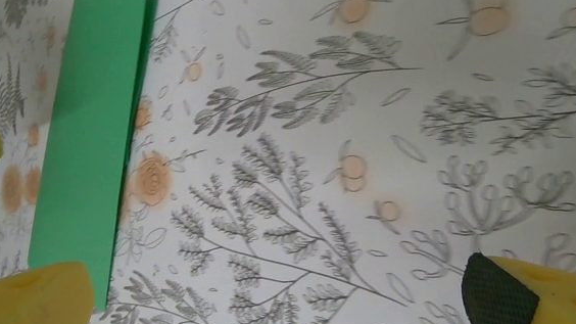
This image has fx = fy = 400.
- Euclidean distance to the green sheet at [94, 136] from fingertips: 19.0 cm
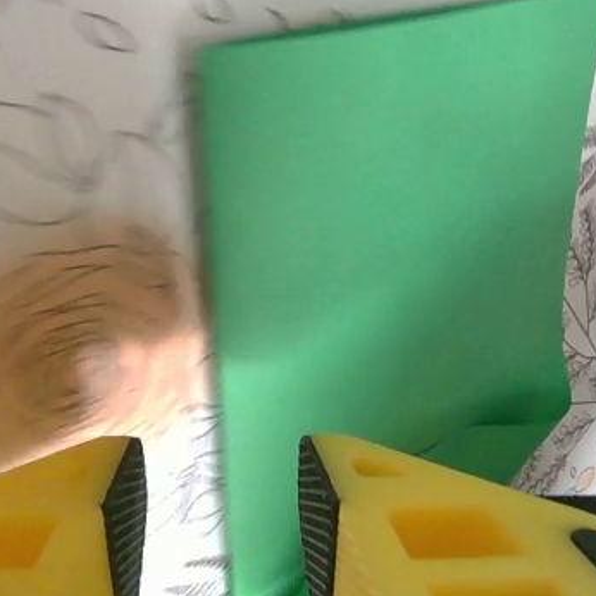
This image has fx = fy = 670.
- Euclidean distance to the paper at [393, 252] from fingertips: 5.2 cm
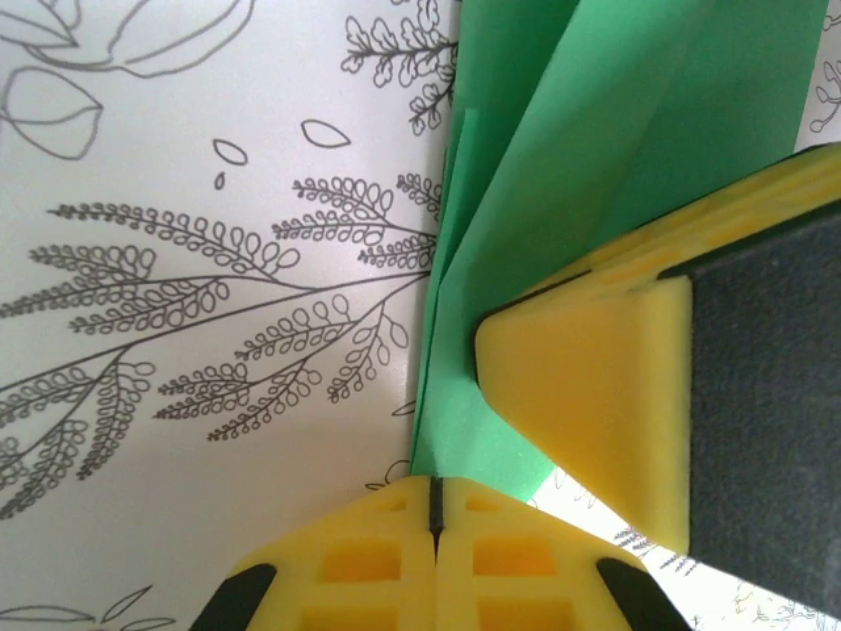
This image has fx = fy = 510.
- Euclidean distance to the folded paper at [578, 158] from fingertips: 6.6 cm
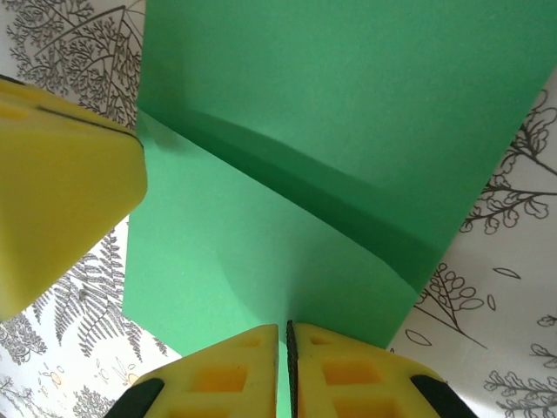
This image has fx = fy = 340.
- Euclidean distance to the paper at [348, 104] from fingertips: 6.3 cm
